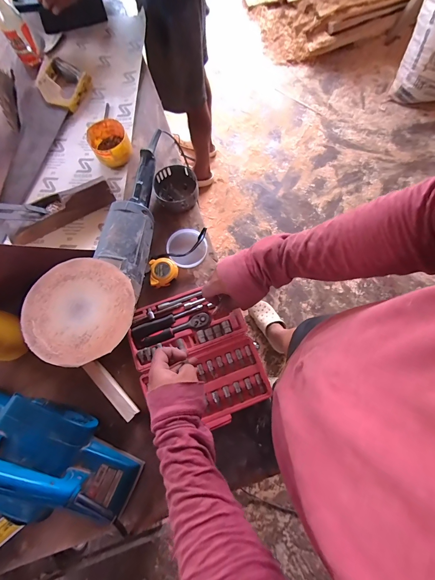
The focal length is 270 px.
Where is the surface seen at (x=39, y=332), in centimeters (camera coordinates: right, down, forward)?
(-27.8, 6.7, 42.7)

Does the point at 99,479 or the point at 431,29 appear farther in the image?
the point at 431,29

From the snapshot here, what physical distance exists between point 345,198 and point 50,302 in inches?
62.11

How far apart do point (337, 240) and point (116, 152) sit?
54.8 cm

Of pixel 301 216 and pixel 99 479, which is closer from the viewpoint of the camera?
pixel 99 479

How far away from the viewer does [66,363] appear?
16.26 inches

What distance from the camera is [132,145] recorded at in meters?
0.706

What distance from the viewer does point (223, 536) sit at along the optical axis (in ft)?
0.966

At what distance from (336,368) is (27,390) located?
58.8cm

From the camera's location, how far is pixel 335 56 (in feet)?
5.729

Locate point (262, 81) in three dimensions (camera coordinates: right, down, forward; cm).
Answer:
(28.7, -133.5, 174.7)

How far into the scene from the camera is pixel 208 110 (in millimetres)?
1201

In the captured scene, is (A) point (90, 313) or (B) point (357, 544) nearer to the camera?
(B) point (357, 544)

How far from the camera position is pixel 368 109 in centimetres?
169.0

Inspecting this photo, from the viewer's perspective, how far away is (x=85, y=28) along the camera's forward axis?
826 mm

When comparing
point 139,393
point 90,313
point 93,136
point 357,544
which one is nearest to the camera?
point 357,544

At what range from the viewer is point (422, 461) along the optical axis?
167mm

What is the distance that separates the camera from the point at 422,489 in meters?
0.157

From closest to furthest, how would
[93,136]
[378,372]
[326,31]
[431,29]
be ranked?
1. [378,372]
2. [93,136]
3. [431,29]
4. [326,31]

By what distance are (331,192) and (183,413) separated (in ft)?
5.081

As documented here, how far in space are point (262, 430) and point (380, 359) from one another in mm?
348

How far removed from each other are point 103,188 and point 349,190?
1415mm

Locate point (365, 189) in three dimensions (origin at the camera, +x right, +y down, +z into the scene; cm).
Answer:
(83.7, -56.9, 154.6)
